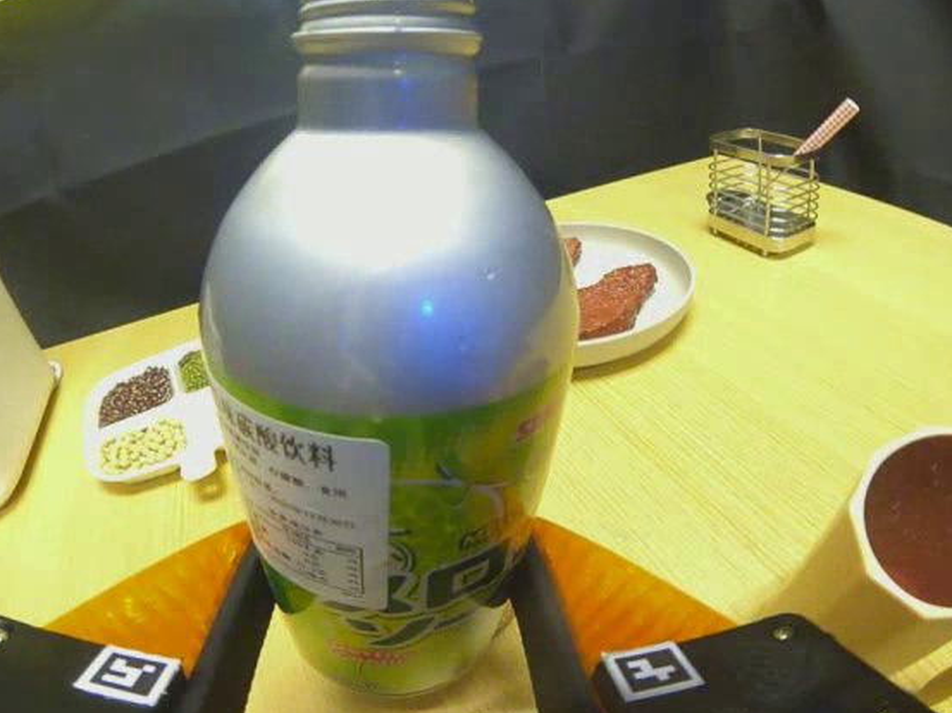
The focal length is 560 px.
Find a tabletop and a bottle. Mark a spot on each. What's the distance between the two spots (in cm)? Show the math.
Tabletop: pixel (794, 383), depth ≈ 22.7 cm
Bottle: pixel (386, 352), depth ≈ 6.9 cm
Difference in the image plane ≈ 20.2 cm
Depth difference = 22.7 - 6.9 = 15.8 cm
Distance = √(difference in the image plane² + depth difference²) = √(20.2² + 15.8²) = 25.6 cm
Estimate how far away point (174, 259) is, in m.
0.58
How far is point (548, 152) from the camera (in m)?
0.72
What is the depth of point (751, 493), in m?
0.18
